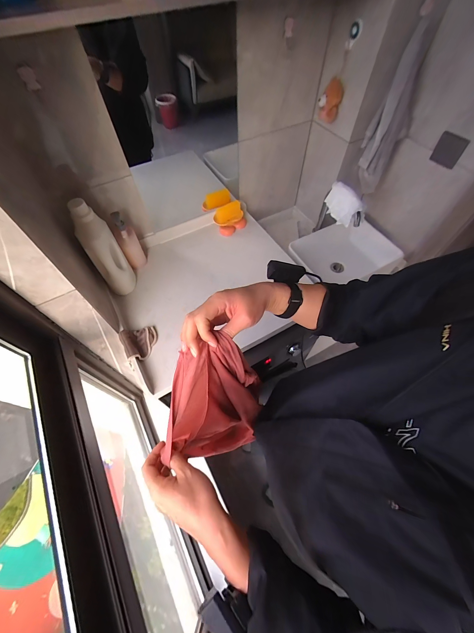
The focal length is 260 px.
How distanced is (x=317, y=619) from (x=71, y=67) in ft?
3.48

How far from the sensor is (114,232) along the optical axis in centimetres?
85.0

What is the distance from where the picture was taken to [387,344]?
34.0cm

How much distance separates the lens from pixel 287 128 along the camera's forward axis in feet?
3.29

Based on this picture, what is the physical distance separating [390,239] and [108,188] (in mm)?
1103

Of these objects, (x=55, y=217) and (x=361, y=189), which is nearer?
(x=55, y=217)

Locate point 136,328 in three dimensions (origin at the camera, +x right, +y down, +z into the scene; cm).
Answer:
(-33.5, 3.9, 85.3)

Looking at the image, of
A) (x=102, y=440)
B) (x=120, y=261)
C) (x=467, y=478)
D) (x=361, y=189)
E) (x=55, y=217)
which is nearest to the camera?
(x=467, y=478)

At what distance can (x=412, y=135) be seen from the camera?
35.65 inches

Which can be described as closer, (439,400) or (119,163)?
(439,400)

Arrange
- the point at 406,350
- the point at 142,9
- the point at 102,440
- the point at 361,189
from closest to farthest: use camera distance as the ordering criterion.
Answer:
the point at 406,350 → the point at 142,9 → the point at 361,189 → the point at 102,440

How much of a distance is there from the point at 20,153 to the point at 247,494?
5.494ft

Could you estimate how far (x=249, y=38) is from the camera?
2.023 feet

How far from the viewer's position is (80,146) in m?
0.72

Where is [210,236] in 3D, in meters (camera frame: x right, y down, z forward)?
(-0.110, -0.332, 1.058)

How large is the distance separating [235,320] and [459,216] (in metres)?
1.02

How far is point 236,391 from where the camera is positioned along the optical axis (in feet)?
1.81

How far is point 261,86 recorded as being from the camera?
2.662 feet

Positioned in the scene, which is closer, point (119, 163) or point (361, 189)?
point (119, 163)

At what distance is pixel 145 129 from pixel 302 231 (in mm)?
1012

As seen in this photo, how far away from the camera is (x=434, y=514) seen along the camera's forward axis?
7.06 inches

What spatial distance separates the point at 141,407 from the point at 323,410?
93.9 cm

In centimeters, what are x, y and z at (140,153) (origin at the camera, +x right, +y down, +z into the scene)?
(-54.5, -91.6, 144.0)
